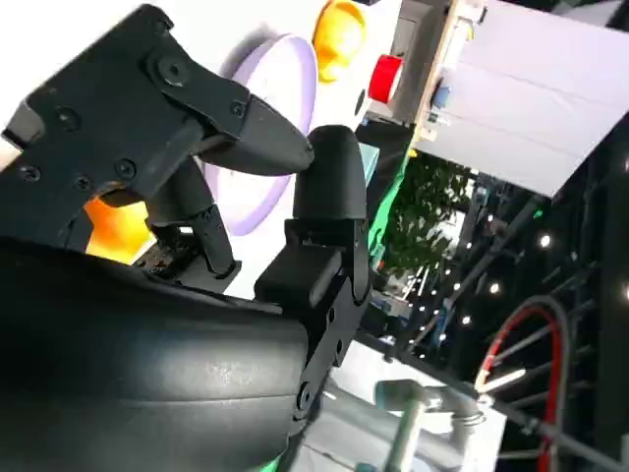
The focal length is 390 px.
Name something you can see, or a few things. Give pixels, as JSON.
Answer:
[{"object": "plate", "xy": [275, 88]}]

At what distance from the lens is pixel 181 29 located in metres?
0.231
